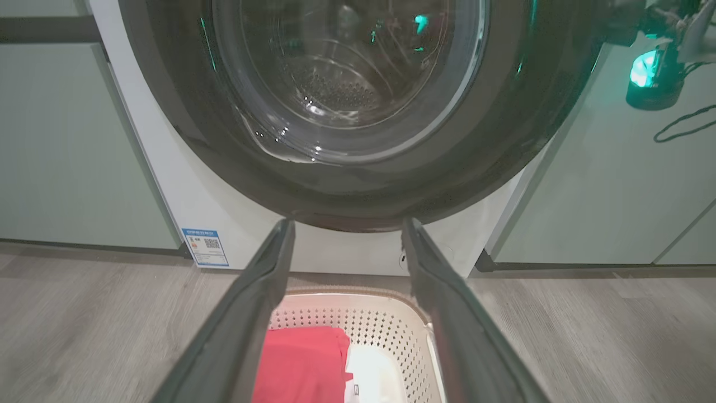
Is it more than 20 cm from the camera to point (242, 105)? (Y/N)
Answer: Y
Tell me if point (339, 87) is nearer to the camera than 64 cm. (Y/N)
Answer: Y
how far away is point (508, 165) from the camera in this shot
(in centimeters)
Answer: ~36.3 cm
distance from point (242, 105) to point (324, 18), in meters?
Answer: ~0.155 m
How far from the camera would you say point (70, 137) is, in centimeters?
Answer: ~40.3 cm
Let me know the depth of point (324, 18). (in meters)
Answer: ~0.334 m
